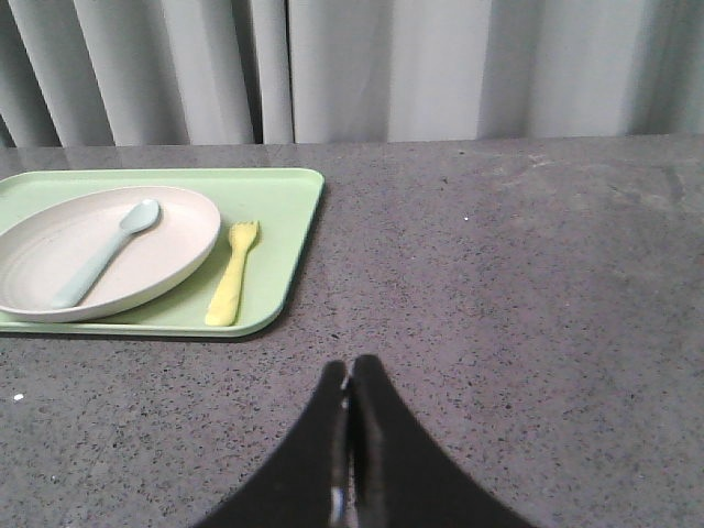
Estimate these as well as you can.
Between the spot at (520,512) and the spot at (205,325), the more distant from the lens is the spot at (205,325).
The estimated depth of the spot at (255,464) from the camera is 0.304 m.
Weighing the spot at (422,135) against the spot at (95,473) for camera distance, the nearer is the spot at (95,473).
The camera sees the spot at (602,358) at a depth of 0.351 m.
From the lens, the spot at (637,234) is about 0.465 m away.
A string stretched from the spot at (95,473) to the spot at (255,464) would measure 0.091 m.
